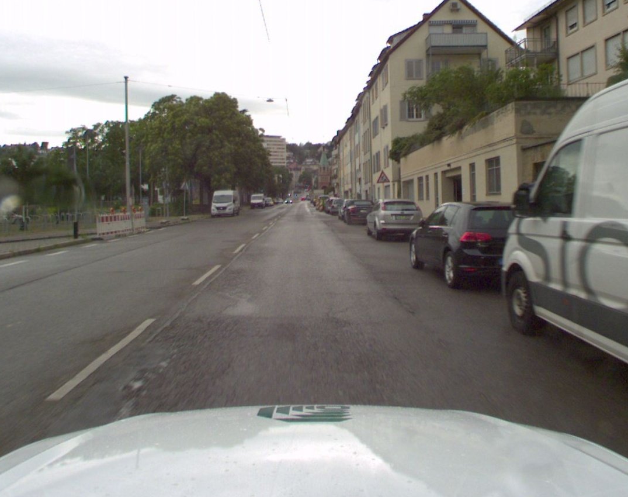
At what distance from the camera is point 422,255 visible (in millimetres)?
11790

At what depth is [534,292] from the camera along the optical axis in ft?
19.9

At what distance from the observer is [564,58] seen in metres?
34.9

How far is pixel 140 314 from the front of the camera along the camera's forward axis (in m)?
7.68

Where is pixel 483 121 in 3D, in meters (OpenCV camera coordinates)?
(6.70, -5.05, 22.43)

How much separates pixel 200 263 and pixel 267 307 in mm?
5773

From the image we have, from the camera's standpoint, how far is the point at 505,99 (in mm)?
19853

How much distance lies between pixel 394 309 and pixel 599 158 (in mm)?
3563

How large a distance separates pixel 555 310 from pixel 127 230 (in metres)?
24.9

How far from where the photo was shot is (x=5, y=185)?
33.9 m

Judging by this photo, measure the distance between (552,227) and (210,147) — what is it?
59.8 meters

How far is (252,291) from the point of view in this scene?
9.34 m

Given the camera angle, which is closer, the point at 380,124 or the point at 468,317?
the point at 468,317

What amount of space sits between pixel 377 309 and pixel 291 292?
6.01ft

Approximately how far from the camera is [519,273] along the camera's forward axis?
6.54 meters

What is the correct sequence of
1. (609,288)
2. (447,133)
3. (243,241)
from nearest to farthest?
(609,288)
(243,241)
(447,133)

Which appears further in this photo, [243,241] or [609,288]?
[243,241]

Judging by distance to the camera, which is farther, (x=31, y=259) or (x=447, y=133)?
(x=447, y=133)

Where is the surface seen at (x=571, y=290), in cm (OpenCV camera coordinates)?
(229, 35, 522)

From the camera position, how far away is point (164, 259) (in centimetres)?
1441

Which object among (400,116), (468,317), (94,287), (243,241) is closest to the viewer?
(468,317)

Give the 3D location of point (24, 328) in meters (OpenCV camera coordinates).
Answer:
(-3.54, 0.94, 6.93)

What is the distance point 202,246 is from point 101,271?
238 inches
